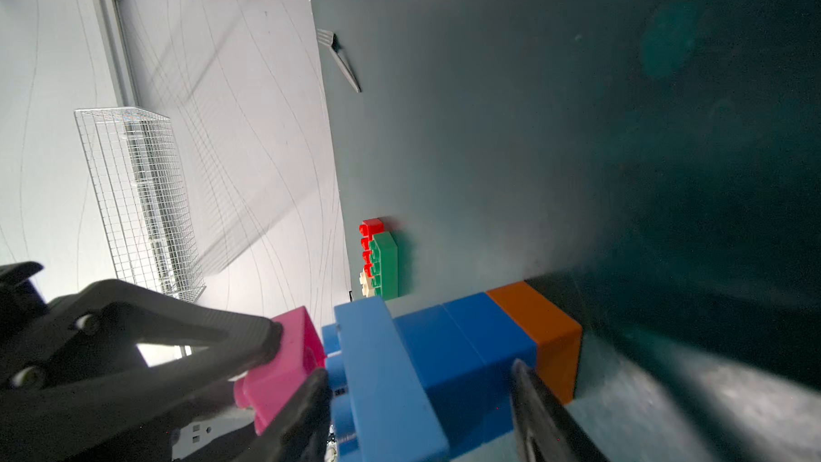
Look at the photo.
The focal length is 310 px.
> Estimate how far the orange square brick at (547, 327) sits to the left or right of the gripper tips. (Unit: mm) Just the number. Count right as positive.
+46
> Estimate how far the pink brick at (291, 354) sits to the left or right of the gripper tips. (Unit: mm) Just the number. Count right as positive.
-40
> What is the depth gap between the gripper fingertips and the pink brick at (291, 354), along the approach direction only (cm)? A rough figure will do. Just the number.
1
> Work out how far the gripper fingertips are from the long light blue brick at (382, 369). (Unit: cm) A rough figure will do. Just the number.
2
